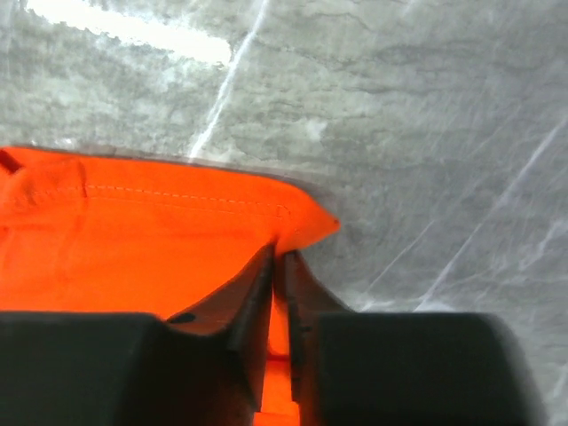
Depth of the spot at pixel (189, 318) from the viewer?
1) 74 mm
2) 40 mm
1)

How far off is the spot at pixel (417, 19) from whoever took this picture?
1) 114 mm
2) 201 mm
1)

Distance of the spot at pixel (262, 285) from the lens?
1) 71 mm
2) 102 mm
2)

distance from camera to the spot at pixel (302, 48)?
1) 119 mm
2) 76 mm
1)

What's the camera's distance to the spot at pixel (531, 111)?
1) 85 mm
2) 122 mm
2)

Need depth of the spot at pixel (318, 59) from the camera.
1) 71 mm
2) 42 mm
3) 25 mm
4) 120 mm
4)

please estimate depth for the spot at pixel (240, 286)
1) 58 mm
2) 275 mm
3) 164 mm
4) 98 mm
4)

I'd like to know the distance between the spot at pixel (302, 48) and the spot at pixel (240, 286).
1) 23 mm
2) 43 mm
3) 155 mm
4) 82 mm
4)

